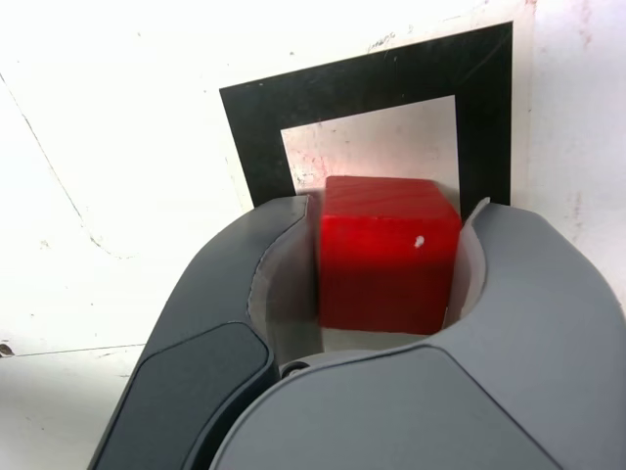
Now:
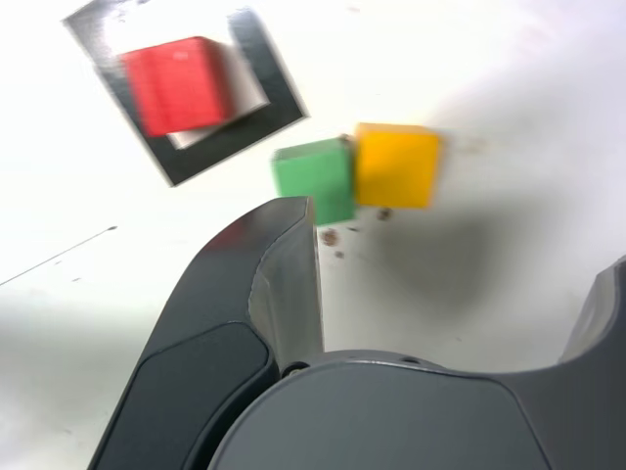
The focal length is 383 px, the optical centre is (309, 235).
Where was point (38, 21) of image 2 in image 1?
[182, 79]
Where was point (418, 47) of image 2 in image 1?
out of view
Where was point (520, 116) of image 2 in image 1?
out of view
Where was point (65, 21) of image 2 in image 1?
[221, 90]
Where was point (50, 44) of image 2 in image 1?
[187, 114]
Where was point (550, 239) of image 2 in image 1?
out of view
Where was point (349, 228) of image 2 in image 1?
hidden
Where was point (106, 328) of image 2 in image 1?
hidden
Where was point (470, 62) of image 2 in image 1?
out of view
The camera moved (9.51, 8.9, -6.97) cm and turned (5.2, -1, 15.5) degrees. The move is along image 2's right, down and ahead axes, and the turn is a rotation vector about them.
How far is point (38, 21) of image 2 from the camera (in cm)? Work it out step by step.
Match in image 1: (182, 79)
Lens distortion: small
Corrected for the turn = (182, 79) rotated by (-5.2, 1, -15.5) degrees = (162, 155)
Disparity in y = 155 − 21 = 134 px
Pixels from centre = 155 − 235 = -80 px
Depth = (focal length × move down − pixels from centre × move ahead) / disparity = (383 × 8.9 − (-80) × (-6.97)) / 134 = (3408.7 − 557.6) / 134 = 2851.1 / 134 = 21.3 cm
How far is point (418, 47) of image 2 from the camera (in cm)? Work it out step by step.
Match in image 1: out of view, so can't triangulate
Estimated depth ≈ 21.4 cm
